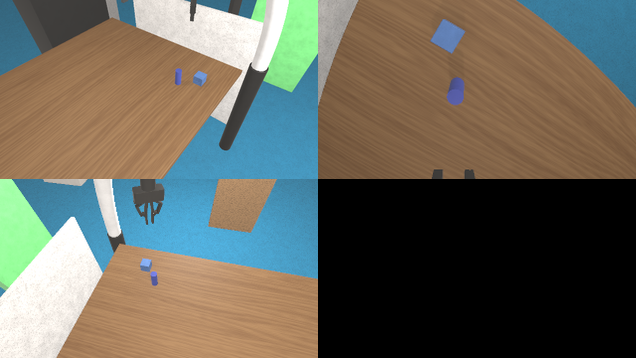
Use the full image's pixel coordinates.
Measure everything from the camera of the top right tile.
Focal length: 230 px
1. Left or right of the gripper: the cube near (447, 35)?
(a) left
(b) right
a
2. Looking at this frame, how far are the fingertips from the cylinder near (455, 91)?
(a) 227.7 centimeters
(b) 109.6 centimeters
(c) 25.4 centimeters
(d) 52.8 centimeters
c
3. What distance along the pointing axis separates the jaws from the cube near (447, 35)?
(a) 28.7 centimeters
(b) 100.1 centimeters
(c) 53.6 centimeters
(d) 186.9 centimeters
a
